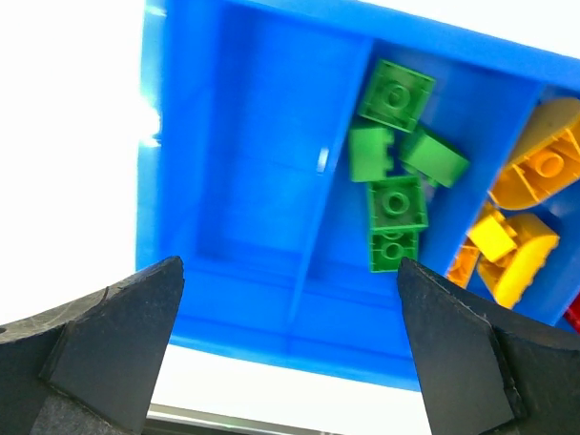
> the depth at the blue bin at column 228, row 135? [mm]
249
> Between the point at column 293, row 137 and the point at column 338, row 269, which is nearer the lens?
point at column 293, row 137
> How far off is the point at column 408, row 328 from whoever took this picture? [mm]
132
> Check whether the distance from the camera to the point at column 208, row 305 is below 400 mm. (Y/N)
Y
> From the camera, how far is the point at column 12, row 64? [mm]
237
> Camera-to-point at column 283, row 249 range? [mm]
287
